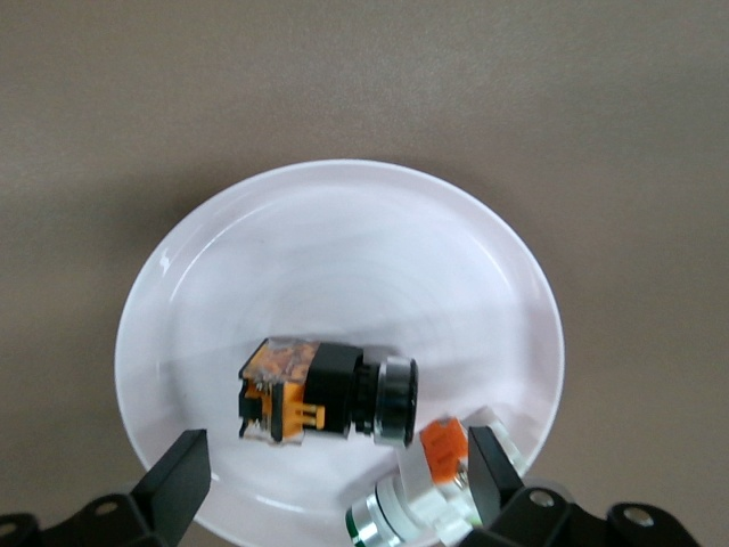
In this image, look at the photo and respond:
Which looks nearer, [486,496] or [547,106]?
[486,496]

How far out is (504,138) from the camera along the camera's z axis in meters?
0.18

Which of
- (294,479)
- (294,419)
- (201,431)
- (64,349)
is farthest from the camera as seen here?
(294,479)

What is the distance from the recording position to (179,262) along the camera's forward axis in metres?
0.17

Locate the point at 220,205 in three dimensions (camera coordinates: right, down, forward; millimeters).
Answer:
(-55, -26, 166)

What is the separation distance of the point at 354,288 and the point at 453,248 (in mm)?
45

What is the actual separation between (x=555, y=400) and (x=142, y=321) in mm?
176

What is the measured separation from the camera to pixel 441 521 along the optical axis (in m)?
0.18

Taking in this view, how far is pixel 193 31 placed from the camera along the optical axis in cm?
16.0

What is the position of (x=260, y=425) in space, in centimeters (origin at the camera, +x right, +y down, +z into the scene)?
(-4.2, 5.8, 17.1)

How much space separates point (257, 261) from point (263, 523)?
129mm

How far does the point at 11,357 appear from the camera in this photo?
0.621 feet

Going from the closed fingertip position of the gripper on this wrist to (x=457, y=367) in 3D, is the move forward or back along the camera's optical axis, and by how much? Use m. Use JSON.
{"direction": "forward", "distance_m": 0.039}

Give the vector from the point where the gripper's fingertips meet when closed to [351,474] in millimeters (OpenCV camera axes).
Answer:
(3, 38, 51)

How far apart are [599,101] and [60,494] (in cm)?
29.9

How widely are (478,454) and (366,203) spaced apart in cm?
10.0

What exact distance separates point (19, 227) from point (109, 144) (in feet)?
0.17

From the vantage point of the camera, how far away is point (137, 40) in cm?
16.0

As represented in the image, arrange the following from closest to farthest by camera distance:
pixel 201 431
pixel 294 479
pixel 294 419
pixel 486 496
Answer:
pixel 486 496 → pixel 201 431 → pixel 294 419 → pixel 294 479

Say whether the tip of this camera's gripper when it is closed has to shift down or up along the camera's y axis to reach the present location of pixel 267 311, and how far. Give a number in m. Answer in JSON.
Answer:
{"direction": "up", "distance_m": 0.044}

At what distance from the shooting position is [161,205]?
0.18m

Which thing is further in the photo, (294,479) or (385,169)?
(294,479)

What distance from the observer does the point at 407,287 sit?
19.1cm

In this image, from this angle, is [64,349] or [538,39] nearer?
[538,39]

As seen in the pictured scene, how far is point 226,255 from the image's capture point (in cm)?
18.0

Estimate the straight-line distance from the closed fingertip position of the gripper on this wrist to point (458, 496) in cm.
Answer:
6.0

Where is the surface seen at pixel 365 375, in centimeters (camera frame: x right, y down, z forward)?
(-0.1, 4.0, 17.5)
